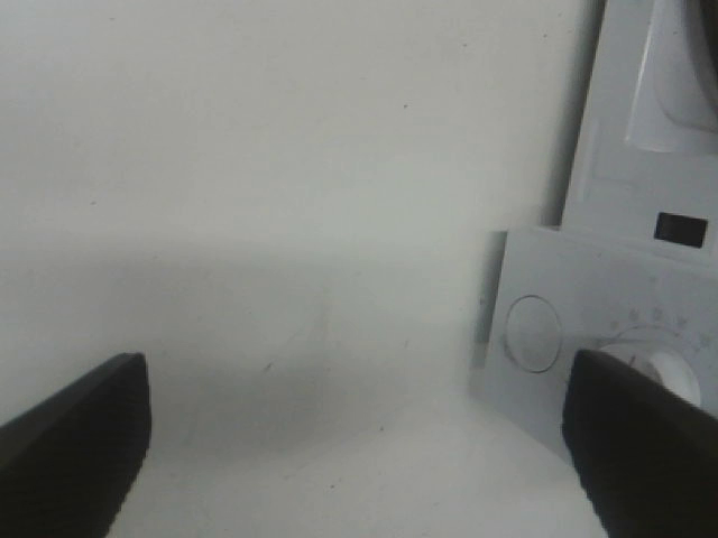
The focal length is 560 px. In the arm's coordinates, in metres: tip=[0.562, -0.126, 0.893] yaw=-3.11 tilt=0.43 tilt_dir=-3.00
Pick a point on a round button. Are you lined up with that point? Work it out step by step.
Round button: pixel (534, 336)
Where the gripper would land: (219, 228)
Error right in the image ≈ 0.134 m
Error up in the image ≈ -0.056 m
Image right, in the arm's axes = (cos(yaw), sin(yaw)) = (cos(-3.11), sin(-3.11)) = (-1.000, -0.032)
Image up, in the arm's axes = (-sin(yaw), cos(yaw)) = (0.032, -1.000)
Move = error right × image right + error up × image up = 0.134 × (-1.000, -0.032) + (-0.056) × (0.032, -1.000) = (-0.136, 0.052) m
Goal = tip + move = (0.562, -0.126) + (-0.136, 0.052) = (0.426, -0.074) m
Distance to move = √((-0.136)² + 0.052²) = 0.146 m
Lined up (within 0.02 m)? 0.146 ≥ 0.02, so no
